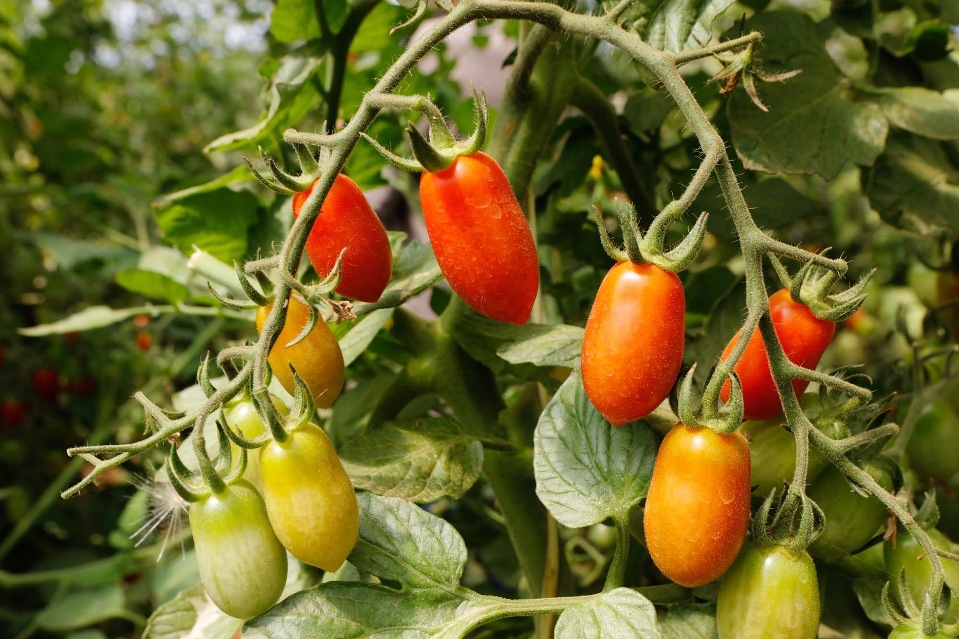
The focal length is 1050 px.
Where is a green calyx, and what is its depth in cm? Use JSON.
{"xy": [437, 134], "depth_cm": 29.3}
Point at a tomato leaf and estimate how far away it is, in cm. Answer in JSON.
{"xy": [801, 108], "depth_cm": 39.9}
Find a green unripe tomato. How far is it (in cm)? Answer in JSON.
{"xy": [309, 497], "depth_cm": 27.8}
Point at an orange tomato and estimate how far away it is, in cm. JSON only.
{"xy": [634, 341], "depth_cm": 27.7}
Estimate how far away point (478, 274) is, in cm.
29.7
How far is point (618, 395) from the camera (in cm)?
28.4
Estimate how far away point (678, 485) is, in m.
0.277
